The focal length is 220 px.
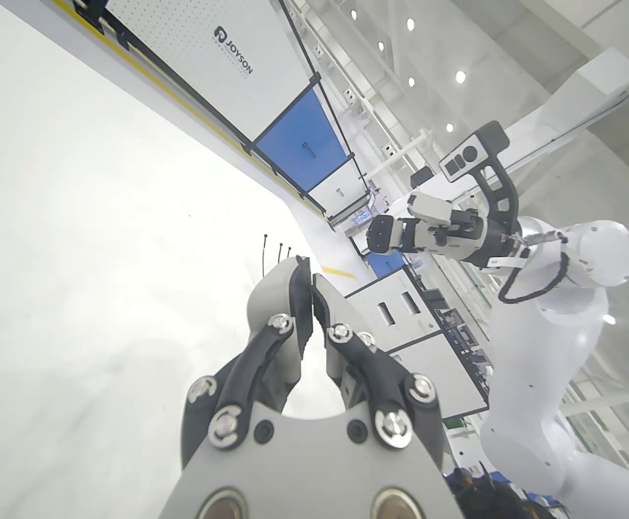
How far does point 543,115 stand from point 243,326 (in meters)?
3.192

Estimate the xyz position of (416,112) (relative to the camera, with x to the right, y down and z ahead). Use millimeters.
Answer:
(2069, -2744, 4066)

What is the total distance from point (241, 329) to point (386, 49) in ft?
17.581

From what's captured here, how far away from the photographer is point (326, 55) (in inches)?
159.15

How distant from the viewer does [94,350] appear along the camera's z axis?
0.153 meters

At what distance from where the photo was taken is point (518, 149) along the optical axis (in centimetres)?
213.0

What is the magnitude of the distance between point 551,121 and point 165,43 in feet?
10.269

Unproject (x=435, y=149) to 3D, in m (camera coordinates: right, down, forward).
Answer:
(2.345, -1.989, 3.945)

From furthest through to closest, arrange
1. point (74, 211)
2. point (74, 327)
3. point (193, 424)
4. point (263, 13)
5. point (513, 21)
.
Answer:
point (513, 21) → point (263, 13) → point (74, 211) → point (74, 327) → point (193, 424)

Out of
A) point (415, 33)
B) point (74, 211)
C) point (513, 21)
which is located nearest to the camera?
point (74, 211)

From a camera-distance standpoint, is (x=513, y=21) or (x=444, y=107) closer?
(x=513, y=21)

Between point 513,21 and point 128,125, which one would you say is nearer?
point 128,125

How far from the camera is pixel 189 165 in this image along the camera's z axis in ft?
1.156

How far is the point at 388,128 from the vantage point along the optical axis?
165.56 inches

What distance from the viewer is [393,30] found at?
11.406 feet

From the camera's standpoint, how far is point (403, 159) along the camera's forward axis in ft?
13.622

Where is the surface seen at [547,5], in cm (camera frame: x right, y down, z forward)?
(225.8, -237.6, 203.8)

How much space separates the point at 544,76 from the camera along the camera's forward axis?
2307 mm

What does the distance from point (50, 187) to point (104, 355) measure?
14.0cm

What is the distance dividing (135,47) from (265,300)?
1962mm

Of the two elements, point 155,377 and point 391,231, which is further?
point 391,231

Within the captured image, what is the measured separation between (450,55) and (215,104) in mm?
3351

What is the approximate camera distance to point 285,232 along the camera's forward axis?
0.588m
